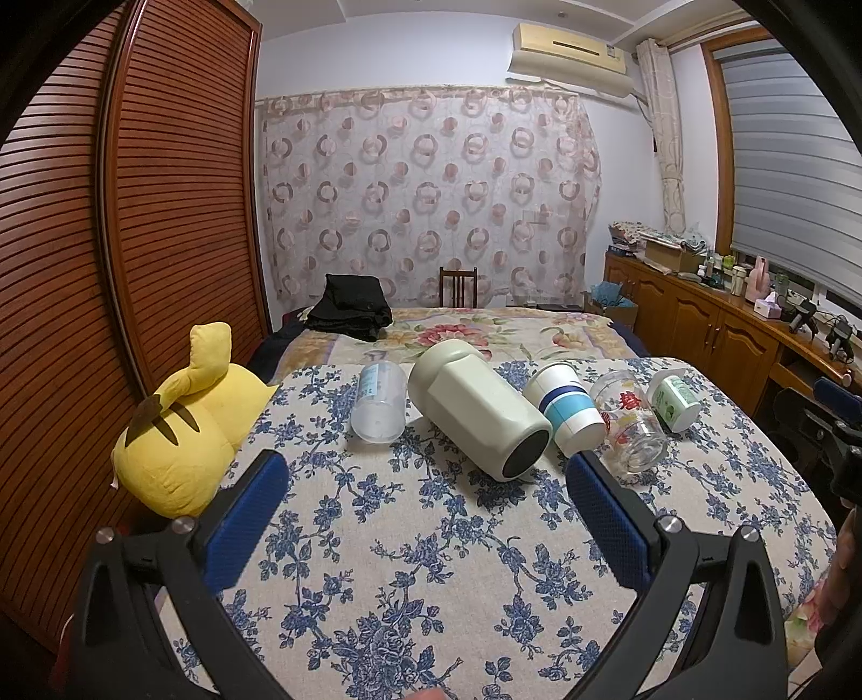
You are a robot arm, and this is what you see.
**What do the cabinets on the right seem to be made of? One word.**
Wood

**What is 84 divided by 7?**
84 divided by 7 is 12.

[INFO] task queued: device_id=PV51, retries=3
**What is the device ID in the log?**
The device ID is PV51.

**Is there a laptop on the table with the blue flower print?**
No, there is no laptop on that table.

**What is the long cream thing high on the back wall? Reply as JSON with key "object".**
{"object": "air conditioner"}

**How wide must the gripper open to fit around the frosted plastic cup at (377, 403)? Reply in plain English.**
Probably around 51mm.

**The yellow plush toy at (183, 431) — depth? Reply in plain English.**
465mm, roughly.

